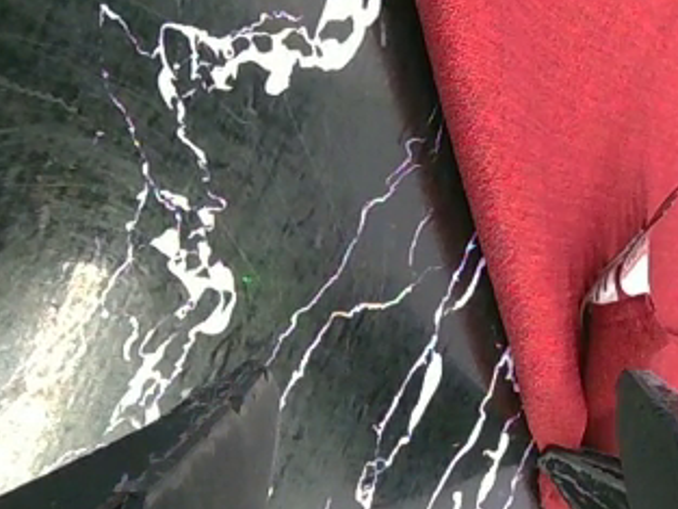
the point at <115, 189> depth (from camera): 17 centimetres
camera depth of the point at <135, 406>: 19 centimetres
measured depth of the point at <549, 68>: 26 centimetres
the point at <423, 369> z-depth: 27 centimetres
